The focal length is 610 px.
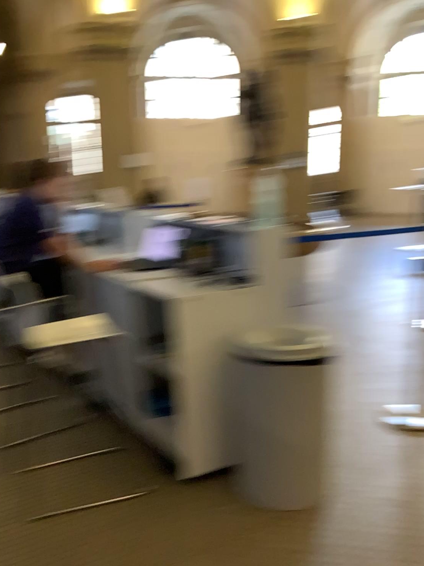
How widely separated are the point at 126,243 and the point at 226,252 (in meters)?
1.07

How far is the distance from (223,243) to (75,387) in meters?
1.42

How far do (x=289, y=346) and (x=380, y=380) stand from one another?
68.5 inches

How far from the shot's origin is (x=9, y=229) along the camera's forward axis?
326 cm

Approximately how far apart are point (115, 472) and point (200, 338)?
815 millimetres

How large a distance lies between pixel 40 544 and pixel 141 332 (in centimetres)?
125

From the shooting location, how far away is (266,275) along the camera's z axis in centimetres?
303

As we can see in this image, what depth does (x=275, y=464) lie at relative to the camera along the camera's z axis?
2.60 metres

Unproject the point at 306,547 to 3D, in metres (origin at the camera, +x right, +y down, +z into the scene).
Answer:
(0.37, 1.04, 2.36)

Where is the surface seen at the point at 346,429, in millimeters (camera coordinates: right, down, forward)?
(763, 830, 3420)

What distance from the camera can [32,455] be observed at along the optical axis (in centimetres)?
316

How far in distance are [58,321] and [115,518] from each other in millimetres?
935

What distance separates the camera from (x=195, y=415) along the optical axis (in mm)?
2804

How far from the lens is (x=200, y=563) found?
89.0 inches

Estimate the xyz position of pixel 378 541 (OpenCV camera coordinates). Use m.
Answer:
(0.66, 1.03, 2.38)

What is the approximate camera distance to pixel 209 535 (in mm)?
2442

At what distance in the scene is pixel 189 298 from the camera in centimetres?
281

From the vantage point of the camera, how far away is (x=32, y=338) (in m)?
2.60
